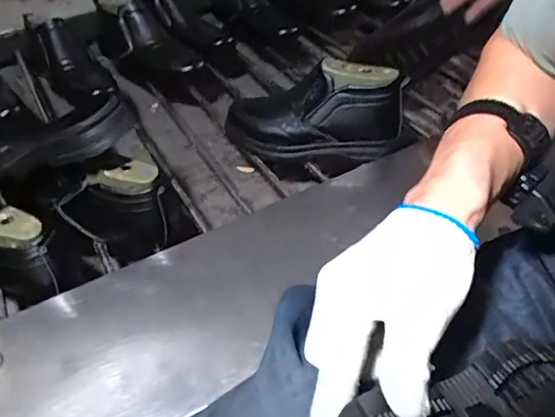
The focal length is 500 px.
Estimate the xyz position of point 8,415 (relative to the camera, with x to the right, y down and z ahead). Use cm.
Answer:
(-25.6, 19.7, 47.3)

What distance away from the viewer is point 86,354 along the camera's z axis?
0.515m

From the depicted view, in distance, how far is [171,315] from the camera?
1.795 ft

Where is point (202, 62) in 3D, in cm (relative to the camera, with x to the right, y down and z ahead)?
(-14.6, -28.5, 96.7)

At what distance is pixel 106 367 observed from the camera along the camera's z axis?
0.504 metres

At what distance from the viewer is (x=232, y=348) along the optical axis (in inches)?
20.47

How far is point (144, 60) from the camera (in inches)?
38.92

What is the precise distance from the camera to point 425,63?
32.22 inches

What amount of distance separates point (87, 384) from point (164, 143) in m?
0.560

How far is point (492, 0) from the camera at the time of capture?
2.381ft

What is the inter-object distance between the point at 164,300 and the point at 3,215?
20.0 centimetres

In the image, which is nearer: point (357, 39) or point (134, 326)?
point (134, 326)

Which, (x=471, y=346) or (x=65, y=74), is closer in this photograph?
(x=471, y=346)

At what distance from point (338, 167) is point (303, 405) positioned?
0.485 metres

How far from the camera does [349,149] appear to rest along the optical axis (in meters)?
0.744

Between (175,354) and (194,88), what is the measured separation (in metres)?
0.655

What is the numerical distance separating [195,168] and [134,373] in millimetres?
526

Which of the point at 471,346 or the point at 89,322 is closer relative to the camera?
the point at 471,346

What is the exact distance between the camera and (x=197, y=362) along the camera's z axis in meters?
0.508

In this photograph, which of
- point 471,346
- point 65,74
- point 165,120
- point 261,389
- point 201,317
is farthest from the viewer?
point 165,120

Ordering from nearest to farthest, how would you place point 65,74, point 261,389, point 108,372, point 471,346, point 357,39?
1. point 261,389
2. point 471,346
3. point 108,372
4. point 65,74
5. point 357,39

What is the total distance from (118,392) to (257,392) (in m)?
0.206

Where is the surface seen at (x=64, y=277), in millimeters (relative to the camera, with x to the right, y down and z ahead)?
(-347, 112, 810)
